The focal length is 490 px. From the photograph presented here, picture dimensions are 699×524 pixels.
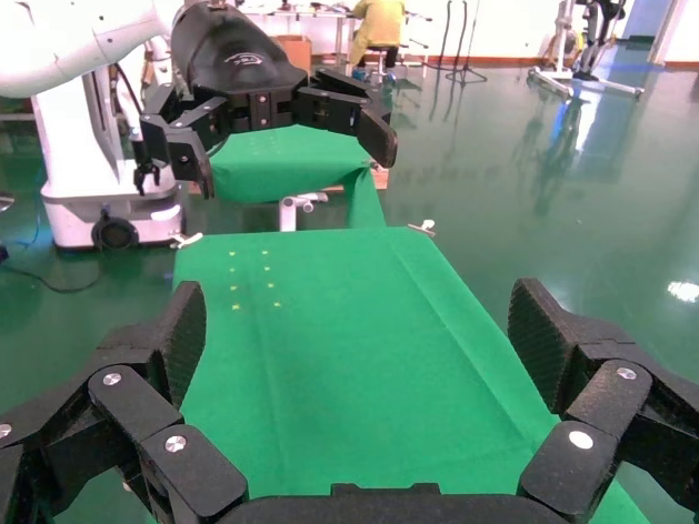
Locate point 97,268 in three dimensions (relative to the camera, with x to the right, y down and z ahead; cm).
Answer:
(-107.1, 2.6, 200.1)

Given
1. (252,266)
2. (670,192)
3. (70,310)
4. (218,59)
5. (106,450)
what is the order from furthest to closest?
(670,192)
(70,310)
(252,266)
(218,59)
(106,450)

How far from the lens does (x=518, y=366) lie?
2.638 feet

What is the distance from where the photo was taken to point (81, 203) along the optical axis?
78.58 inches

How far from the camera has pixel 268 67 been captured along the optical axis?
315 mm

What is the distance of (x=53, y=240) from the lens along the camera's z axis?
2.19 meters

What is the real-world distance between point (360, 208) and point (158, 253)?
1.05 meters

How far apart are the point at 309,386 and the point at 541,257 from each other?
185.4cm

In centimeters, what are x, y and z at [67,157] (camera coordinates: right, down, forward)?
(-113.6, -42.3, 189.0)

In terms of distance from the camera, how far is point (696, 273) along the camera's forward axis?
2.24 metres

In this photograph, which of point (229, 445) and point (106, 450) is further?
point (229, 445)

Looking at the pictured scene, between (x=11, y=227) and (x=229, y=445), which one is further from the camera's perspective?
(x=11, y=227)

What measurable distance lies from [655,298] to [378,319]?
1707 millimetres

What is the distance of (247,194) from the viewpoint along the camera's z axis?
144.0 centimetres

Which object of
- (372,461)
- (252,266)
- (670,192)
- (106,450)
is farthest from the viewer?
(670,192)

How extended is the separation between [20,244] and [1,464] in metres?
2.53

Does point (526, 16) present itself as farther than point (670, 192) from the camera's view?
Yes

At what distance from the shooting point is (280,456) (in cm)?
65.1

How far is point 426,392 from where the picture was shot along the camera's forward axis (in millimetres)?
756

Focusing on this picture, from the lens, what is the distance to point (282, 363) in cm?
80.3

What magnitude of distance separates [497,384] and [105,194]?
6.006 ft

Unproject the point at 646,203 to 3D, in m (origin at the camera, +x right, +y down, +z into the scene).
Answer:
(1.682, -0.332, 2.817)

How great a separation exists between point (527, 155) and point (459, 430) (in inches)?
118.81
